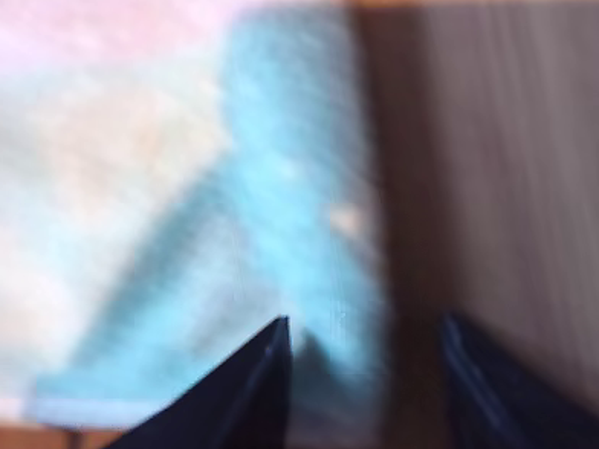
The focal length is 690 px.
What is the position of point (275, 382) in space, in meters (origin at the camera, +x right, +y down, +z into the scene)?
(-0.004, 0.026, 0.117)

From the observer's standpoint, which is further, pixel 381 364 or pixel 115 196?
pixel 115 196

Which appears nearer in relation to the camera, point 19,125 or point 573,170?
point 573,170

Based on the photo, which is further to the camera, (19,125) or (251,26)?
(19,125)

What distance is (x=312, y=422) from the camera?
138mm

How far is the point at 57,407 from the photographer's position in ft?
0.54

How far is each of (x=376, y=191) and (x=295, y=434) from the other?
51mm

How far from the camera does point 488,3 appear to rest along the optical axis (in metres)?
0.13

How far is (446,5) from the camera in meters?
0.13

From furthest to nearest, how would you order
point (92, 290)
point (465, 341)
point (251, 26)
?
point (92, 290) → point (251, 26) → point (465, 341)

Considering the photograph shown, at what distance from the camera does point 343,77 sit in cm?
13.5

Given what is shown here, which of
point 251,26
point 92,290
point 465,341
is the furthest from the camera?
point 92,290

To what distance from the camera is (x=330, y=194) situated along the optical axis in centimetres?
13.3

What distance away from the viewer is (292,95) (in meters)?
0.14

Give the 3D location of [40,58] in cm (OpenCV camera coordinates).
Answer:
(-6.0, -3.9, 16.4)

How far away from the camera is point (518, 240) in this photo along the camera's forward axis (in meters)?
0.13

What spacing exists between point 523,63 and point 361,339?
0.06 meters

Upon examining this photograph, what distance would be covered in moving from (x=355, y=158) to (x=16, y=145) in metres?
0.09

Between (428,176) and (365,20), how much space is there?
0.111 ft

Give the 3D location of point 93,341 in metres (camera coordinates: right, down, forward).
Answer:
(-0.046, 0.026, 0.160)

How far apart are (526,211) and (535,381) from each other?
1.39 inches

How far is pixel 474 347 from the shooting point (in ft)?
0.37

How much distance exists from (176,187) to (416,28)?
2.35 inches
